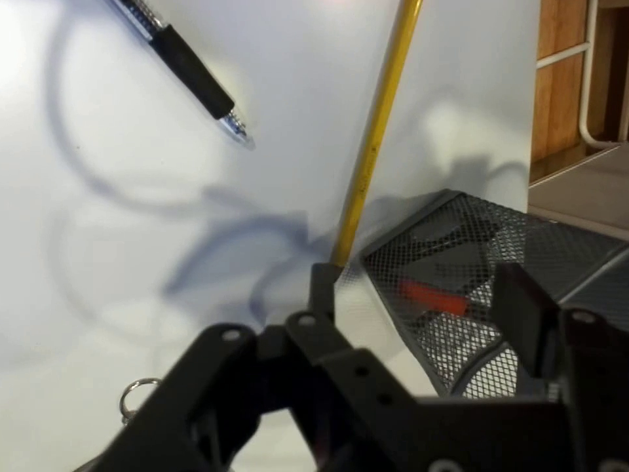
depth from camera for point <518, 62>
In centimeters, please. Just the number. 25.0
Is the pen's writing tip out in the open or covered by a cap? Uncapped, with the tip end showing
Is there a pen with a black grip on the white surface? Yes, a pen with a black grip is lying on the white surface.
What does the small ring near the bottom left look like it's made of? Shiny metal
